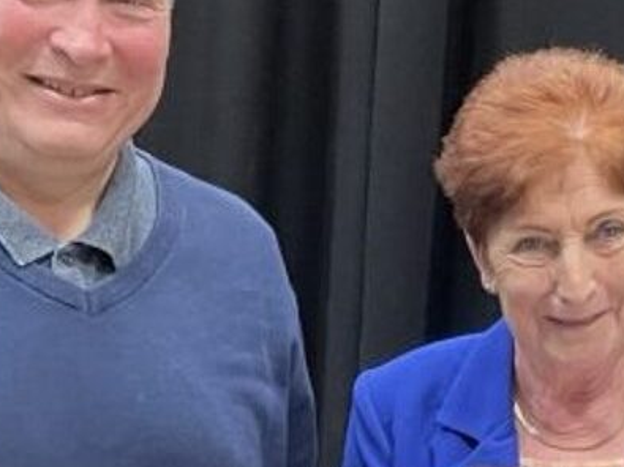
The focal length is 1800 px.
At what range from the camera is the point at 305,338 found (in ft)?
7.01

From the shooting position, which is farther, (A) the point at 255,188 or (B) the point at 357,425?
(A) the point at 255,188

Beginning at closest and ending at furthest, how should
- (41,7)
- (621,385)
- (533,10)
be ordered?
(41,7) < (621,385) < (533,10)

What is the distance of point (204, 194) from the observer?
147 centimetres

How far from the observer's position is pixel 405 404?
5.22 feet

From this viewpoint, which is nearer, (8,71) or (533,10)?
(8,71)

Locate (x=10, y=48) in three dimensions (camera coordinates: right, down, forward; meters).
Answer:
(-0.22, -0.13, 1.29)

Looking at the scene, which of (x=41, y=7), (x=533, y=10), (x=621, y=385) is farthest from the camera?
(x=533, y=10)

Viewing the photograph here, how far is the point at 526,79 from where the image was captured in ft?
5.09

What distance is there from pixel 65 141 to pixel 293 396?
329 mm

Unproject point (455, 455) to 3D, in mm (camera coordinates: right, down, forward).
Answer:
(124, 191, 1554)

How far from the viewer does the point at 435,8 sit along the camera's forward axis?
6.48ft

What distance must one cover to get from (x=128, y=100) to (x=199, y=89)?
29.9 inches

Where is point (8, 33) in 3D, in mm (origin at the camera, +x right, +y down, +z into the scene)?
(-218, -144, 1287)

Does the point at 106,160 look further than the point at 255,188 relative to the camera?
No

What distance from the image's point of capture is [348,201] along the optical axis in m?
2.05

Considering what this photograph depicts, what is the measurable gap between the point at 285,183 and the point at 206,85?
147mm

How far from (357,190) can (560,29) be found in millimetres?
284

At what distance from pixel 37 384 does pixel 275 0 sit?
91cm

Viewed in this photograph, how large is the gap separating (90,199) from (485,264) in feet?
1.20

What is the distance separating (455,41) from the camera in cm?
208

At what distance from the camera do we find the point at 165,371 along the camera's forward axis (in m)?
1.33

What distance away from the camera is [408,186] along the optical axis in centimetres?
199
